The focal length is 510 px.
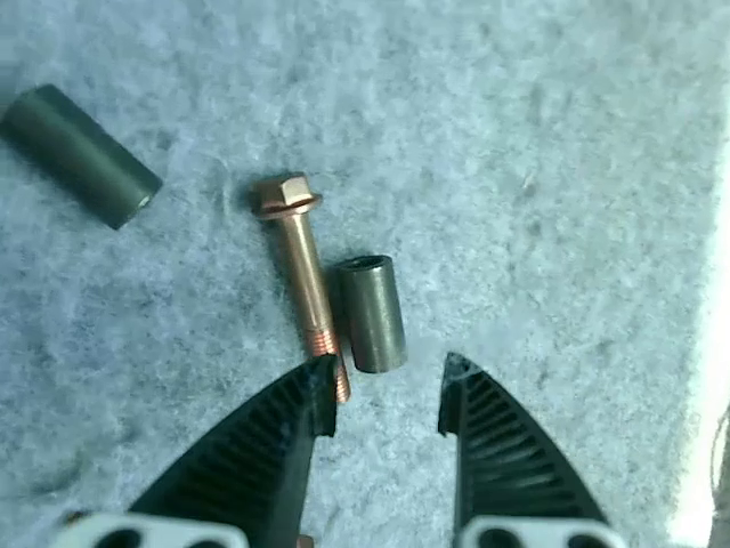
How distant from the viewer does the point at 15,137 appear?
118 millimetres

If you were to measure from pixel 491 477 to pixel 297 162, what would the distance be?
0.342 ft

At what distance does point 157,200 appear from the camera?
14.2 cm

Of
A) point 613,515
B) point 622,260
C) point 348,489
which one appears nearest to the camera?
point 348,489

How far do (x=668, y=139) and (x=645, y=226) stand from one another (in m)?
0.034

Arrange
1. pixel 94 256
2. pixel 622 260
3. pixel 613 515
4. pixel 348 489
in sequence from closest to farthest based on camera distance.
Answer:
pixel 94 256, pixel 348 489, pixel 622 260, pixel 613 515

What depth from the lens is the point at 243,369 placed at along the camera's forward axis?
16.0cm

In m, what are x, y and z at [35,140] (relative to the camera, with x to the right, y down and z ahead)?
(-0.079, -0.031, 0.119)

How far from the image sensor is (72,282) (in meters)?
0.140

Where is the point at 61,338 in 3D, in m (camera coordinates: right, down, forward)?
(-0.087, 0.017, 0.141)

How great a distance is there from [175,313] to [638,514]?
0.222 m

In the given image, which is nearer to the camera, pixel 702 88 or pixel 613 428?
pixel 702 88

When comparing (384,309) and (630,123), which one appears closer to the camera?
(384,309)

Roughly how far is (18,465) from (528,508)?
141 millimetres

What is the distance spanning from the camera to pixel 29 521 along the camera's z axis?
0.148 meters

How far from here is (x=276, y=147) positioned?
5.91 inches

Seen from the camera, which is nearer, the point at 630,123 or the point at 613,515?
the point at 630,123

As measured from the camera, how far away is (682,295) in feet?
0.717

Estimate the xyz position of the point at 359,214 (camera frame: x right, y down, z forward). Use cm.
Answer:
(-0.6, -1.9, 16.3)

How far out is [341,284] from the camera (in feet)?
0.516

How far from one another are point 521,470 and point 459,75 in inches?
4.84

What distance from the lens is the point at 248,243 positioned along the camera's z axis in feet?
0.501
